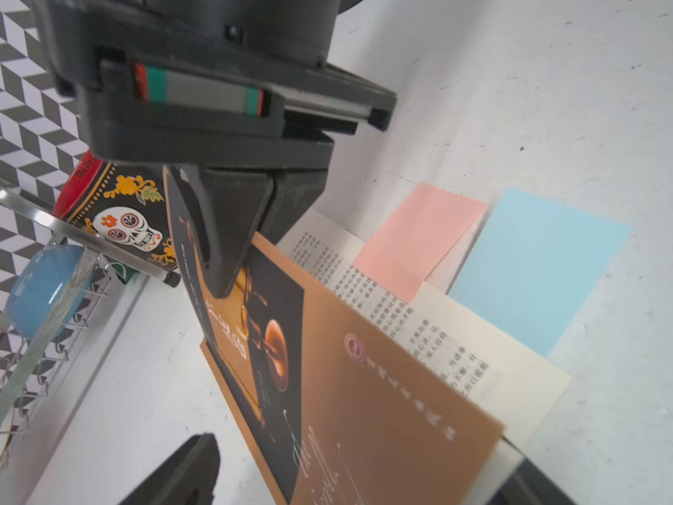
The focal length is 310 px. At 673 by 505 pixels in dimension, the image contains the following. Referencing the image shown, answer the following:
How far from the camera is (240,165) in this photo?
0.091 meters

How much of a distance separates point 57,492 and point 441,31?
1.865 ft

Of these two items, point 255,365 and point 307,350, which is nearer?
point 307,350

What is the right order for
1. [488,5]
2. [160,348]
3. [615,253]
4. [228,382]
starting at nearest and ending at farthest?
[615,253] → [228,382] → [488,5] → [160,348]

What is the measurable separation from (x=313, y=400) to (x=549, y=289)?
12.3 centimetres

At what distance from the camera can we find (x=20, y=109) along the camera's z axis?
0.378 meters

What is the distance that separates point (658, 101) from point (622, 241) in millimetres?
73

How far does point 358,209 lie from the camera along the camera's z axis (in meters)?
0.232

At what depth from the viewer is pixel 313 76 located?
0.303 feet

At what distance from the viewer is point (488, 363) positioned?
153 mm

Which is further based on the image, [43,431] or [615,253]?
[43,431]

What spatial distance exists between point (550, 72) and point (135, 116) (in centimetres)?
23.2

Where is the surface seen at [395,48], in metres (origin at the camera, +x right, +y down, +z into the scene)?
(0.052, -0.172, 0.286)

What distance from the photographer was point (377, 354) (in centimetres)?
7.6

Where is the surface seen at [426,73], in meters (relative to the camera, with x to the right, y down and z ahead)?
(0.071, -0.134, 0.254)

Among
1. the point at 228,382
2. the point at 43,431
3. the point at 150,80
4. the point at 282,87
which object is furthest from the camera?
the point at 43,431

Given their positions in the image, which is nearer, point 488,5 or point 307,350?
point 307,350

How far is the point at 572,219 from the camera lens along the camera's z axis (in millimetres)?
162

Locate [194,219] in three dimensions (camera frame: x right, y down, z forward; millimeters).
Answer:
(-61, -13, 127)

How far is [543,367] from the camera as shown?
5.63 inches

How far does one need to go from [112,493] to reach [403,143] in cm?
38.1

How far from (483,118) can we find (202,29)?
19.0cm

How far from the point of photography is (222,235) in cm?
10.8
